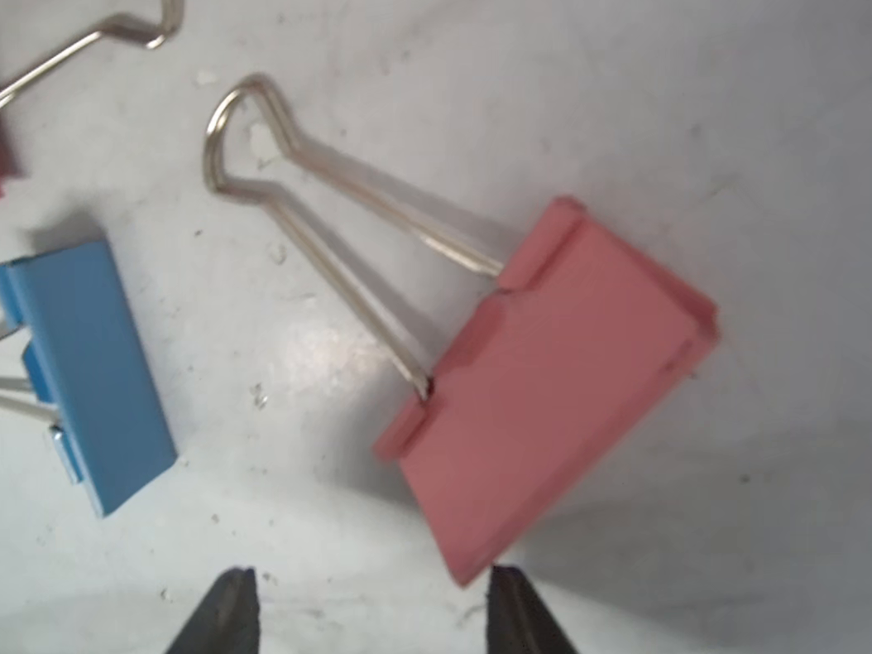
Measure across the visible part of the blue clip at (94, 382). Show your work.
True size ≈ 4.9 cm
Endpoints: (46, 253), (136, 492)
Apparent size = √((136 - 46)² + (492 - 253)²) = 255 px
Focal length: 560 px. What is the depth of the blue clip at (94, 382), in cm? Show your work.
Distance = focal length · true size / apparent size = 560 · 4.9 / 255 = 10.8 cm
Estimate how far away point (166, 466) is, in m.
0.121
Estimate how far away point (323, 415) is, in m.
0.106
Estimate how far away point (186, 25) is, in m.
0.092
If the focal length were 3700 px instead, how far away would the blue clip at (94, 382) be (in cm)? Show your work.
Distance = focal length · true size / apparent size = 3700 · 4.9 / 255 = 71.1 cm
